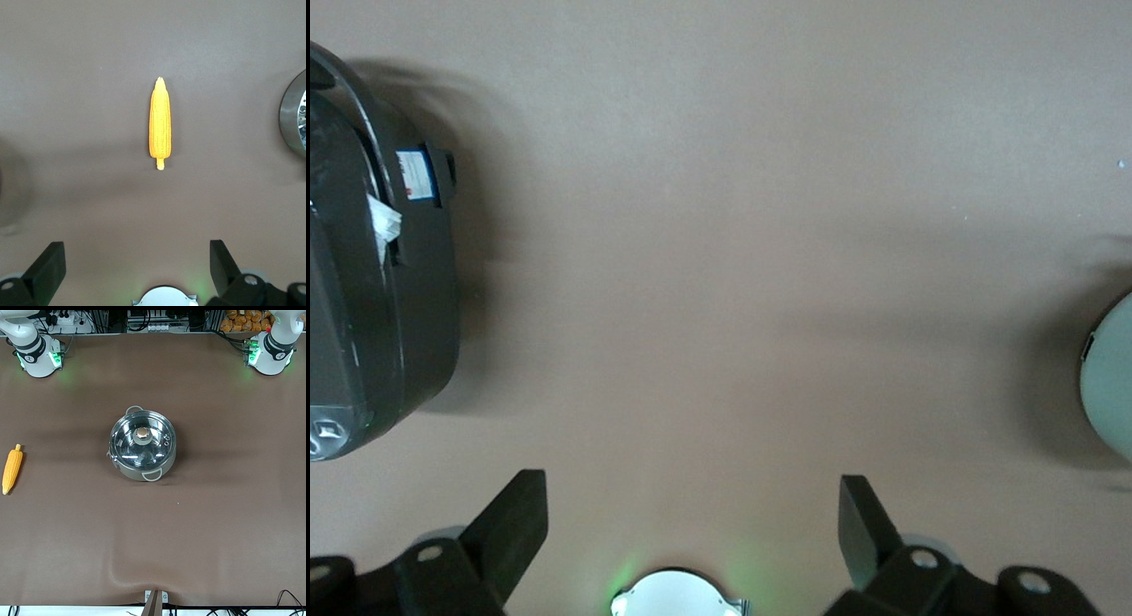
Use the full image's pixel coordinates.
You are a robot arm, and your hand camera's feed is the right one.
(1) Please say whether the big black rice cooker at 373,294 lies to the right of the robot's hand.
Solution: No
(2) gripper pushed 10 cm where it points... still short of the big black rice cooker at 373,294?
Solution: Yes
